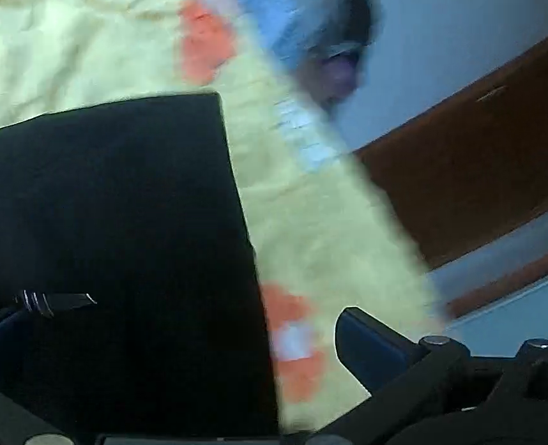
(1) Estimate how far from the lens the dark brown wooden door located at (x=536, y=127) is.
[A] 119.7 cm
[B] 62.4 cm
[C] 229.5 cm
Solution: C
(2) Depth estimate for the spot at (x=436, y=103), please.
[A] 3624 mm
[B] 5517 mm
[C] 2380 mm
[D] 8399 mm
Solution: C
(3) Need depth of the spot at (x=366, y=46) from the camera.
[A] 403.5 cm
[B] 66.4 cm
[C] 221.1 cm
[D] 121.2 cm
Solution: C
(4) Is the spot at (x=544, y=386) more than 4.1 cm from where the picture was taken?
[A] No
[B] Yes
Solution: B
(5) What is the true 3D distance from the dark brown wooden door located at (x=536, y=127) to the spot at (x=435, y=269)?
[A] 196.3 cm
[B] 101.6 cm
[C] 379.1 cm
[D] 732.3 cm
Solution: B
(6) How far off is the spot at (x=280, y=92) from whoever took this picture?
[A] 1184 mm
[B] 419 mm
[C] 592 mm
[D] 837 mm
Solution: C
